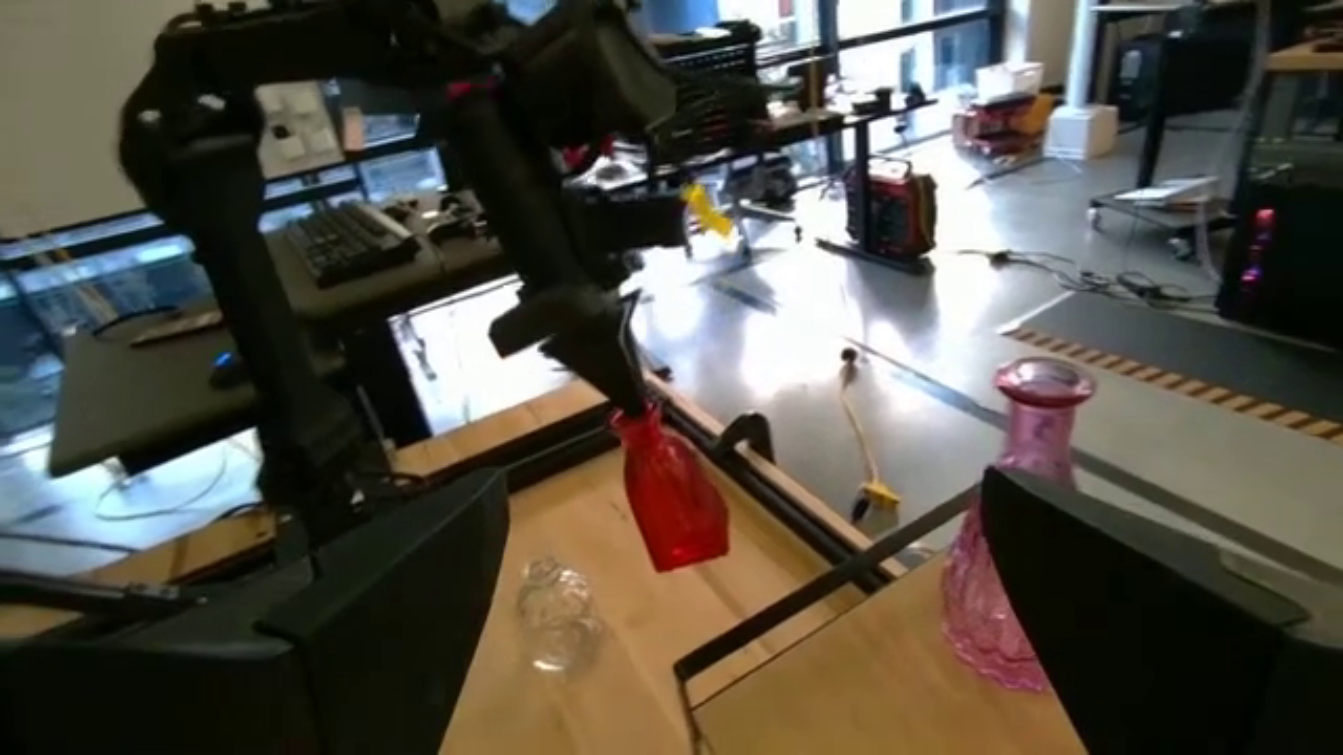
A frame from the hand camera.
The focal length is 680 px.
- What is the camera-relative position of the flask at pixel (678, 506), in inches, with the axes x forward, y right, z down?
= 16.9, -0.2, 3.3
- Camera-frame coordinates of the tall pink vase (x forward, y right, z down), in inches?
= 10.0, 5.3, 0.1
